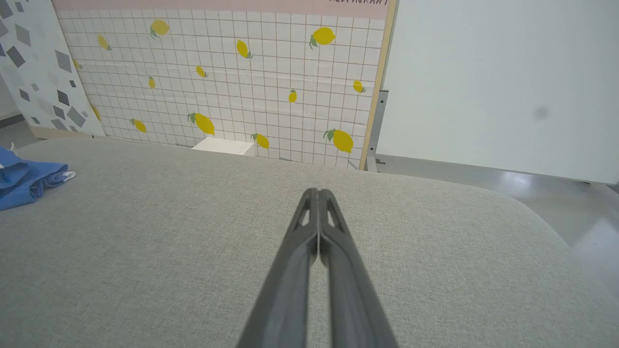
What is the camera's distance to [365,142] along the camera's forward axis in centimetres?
90.6

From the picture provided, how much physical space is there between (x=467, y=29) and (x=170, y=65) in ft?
3.531

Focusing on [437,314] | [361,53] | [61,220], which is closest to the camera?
[437,314]

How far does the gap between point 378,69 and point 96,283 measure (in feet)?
2.700

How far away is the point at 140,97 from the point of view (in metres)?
0.989

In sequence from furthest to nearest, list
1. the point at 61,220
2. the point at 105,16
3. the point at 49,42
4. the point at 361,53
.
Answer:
the point at 49,42 → the point at 105,16 → the point at 361,53 → the point at 61,220

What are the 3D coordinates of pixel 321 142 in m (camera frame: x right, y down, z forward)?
(0.045, -0.120, 0.941)

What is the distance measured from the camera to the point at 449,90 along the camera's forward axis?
0.912m

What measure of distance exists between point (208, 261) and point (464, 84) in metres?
1.030

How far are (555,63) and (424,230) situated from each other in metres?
0.970

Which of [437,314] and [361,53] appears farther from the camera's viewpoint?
[361,53]

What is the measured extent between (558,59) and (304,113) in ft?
2.987

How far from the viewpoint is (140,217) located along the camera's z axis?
30.5 centimetres

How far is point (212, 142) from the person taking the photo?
1.005 meters

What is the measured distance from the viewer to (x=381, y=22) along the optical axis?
0.705 meters

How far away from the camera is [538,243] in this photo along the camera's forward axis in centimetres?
31.9

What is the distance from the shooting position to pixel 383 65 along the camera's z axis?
0.762m

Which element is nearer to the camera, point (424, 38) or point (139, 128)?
point (424, 38)

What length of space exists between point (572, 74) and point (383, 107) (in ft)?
2.165

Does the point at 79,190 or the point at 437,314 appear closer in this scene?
the point at 437,314

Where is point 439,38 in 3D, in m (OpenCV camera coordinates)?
(0.457, -0.474, 0.832)

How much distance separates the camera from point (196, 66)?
0.877m

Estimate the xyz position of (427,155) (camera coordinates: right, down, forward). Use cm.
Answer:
(52.5, -7.6, 106.6)
